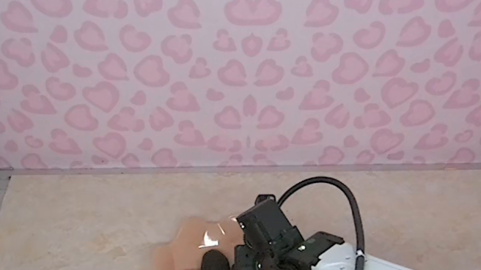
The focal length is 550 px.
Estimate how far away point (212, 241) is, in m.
1.05
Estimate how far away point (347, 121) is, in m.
1.17
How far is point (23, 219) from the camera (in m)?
1.17
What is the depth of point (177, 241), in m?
1.05
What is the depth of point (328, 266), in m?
0.67
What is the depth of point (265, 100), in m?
1.14
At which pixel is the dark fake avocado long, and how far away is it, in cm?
(215, 268), 102.5 cm
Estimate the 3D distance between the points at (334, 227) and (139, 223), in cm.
40.4
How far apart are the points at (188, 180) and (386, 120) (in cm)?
44.6
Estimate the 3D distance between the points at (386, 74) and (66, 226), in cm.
71.8
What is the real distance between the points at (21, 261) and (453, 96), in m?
0.93
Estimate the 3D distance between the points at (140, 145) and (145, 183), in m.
0.09
